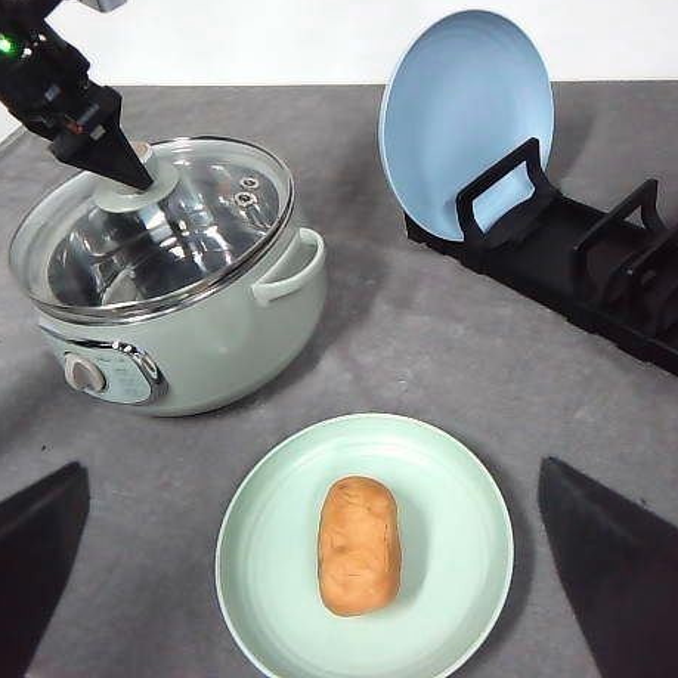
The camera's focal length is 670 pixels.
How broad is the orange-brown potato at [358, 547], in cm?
5.1
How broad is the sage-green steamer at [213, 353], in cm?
21.5
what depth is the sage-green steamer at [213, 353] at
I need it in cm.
51.2
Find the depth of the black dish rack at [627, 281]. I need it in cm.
51.4
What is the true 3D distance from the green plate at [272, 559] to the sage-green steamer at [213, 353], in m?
0.156
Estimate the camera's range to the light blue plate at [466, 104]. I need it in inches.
24.6
